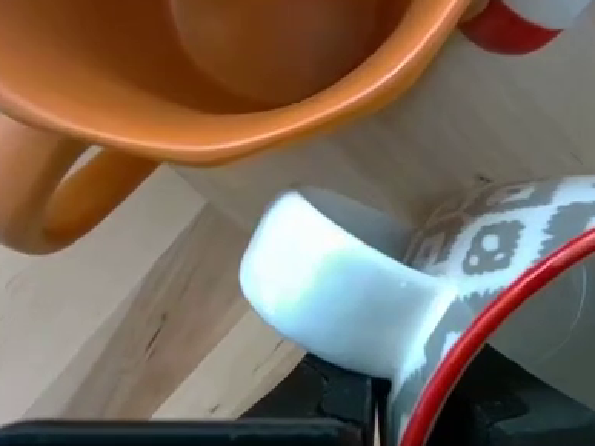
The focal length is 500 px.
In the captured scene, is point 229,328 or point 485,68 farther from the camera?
point 229,328

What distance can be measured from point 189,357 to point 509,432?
0.188 m

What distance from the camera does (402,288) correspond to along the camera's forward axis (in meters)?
0.071

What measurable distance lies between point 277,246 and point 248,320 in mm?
146

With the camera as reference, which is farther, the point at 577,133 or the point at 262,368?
the point at 262,368

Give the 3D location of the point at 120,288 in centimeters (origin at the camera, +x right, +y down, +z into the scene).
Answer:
(-7.4, 2.8, 22.1)

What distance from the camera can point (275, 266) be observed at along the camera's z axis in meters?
0.075

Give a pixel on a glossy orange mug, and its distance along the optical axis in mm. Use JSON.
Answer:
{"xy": [189, 56], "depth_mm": 144}

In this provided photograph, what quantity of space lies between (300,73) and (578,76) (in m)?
0.081

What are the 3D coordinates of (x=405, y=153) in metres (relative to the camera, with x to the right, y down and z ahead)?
(0.033, -0.021, 0.150)

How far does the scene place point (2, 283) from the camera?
228mm

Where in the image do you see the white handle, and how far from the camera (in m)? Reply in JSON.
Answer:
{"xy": [325, 288], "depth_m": 0.071}

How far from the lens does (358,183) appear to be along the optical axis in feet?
0.505

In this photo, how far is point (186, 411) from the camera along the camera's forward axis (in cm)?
22.8

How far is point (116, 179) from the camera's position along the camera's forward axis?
0.311 feet

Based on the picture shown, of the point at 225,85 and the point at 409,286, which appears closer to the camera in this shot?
the point at 409,286

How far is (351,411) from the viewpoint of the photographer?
0.060m

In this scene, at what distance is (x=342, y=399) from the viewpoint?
63mm
